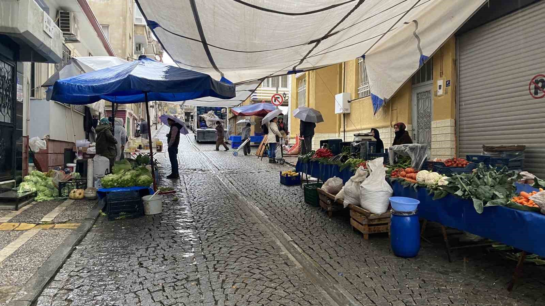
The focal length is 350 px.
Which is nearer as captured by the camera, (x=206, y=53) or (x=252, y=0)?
(x=252, y=0)

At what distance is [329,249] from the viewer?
16.4 feet

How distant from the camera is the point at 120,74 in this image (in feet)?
22.6

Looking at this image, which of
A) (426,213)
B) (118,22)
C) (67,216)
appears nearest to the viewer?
(426,213)

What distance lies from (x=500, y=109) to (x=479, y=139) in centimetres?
94

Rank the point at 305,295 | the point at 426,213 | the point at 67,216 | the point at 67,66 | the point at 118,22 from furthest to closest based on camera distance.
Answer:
the point at 118,22, the point at 67,66, the point at 67,216, the point at 426,213, the point at 305,295

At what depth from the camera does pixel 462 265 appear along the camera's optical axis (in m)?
4.35

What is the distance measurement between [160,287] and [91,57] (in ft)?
28.2

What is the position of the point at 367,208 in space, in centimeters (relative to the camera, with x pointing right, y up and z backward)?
(146, -85, -539)

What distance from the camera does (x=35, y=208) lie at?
7.12 metres

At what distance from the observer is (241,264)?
14.4 feet

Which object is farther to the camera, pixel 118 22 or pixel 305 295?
pixel 118 22

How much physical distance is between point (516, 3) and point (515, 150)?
10.7ft

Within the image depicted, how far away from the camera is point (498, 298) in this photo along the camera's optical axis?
3480 millimetres

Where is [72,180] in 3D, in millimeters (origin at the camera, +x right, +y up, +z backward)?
(-4847, -665, -8531)

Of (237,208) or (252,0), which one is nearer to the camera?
(252,0)

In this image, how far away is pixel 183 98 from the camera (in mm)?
9945

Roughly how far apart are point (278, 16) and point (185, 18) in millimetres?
1567

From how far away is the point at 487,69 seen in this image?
8680mm

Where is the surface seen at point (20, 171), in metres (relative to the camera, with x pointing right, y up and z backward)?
(-6.09, -0.46, -8.52)

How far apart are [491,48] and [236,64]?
6.23 meters

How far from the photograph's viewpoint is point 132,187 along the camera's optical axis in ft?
22.8

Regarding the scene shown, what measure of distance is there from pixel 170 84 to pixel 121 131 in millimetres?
7068
